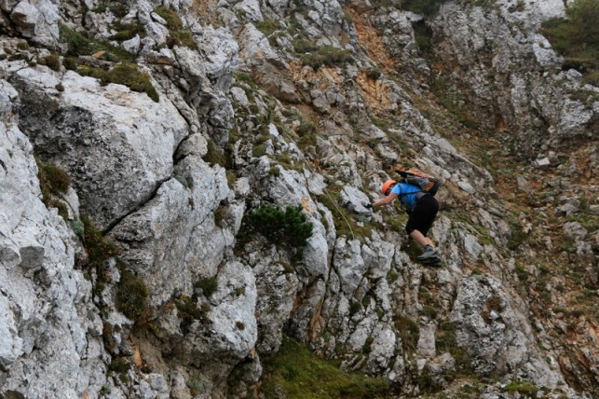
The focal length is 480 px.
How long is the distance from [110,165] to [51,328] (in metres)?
5.83

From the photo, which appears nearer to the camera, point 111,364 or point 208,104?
point 111,364

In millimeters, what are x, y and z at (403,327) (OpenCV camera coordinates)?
(4530, 5647, 21318)

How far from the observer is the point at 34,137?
46.6 ft

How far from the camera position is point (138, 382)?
39.1 feet

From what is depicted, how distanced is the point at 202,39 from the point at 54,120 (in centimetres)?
1232

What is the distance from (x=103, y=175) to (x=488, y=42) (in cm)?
3763

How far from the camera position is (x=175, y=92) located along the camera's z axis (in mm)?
19597

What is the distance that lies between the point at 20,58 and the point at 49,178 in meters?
5.68

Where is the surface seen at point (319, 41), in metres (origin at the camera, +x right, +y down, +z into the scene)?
(1.46, -12.72, 40.02)

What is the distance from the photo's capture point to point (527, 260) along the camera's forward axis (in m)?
28.2

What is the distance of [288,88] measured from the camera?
109ft

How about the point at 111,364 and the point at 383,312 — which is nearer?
the point at 111,364

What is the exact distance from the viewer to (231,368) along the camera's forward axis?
50.9ft

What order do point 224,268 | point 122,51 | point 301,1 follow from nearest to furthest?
point 224,268 < point 122,51 < point 301,1

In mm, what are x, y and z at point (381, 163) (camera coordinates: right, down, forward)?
(4933, -2150, 30185)

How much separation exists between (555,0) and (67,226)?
146 ft

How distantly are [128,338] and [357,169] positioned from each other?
1859 cm

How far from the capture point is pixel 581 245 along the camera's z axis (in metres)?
28.5

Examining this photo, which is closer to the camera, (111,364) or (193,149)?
(111,364)

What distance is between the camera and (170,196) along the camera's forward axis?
584 inches

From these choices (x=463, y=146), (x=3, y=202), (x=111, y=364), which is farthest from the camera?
(x=463, y=146)

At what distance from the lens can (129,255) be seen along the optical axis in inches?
536
